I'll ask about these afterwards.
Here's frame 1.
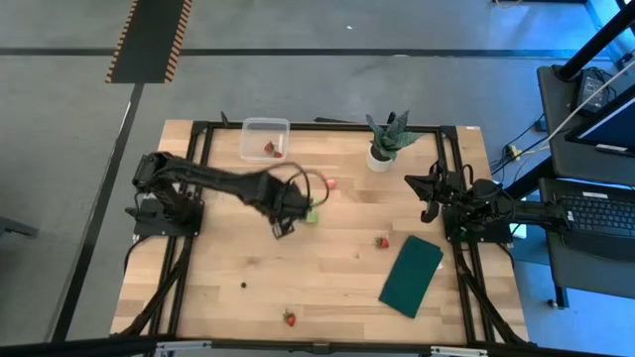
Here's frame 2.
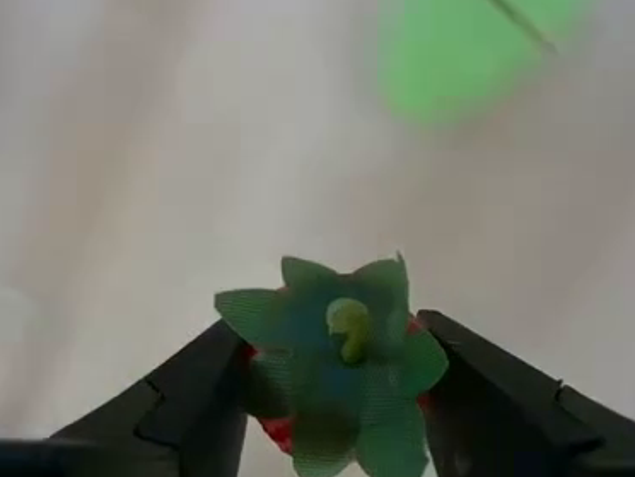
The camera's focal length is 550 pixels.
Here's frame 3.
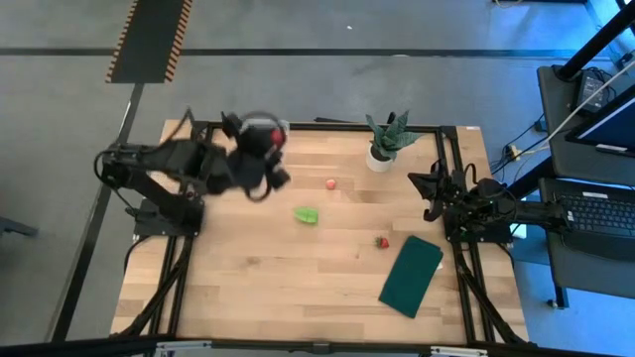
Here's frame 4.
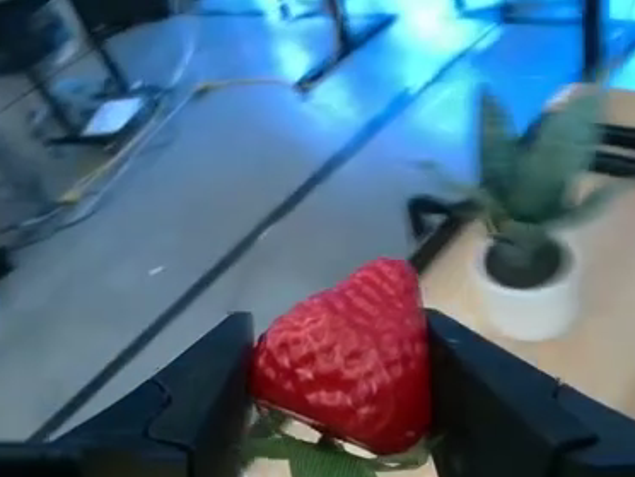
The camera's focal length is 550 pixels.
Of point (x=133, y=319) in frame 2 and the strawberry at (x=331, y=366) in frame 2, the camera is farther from point (x=133, y=319) in frame 2.
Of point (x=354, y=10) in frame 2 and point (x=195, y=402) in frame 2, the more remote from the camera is point (x=354, y=10) in frame 2.
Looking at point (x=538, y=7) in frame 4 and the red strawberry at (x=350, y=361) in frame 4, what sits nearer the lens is the red strawberry at (x=350, y=361) in frame 4.
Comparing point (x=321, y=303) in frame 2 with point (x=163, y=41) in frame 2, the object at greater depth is point (x=163, y=41) in frame 2.
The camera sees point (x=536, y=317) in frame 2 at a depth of 23 centimetres.
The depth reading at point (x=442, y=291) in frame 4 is 65 centimetres.
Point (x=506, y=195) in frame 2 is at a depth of 22 centimetres.
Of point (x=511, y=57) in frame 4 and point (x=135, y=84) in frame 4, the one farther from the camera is point (x=135, y=84) in frame 4.
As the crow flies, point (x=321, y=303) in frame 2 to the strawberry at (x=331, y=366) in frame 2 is 1 centimetre.
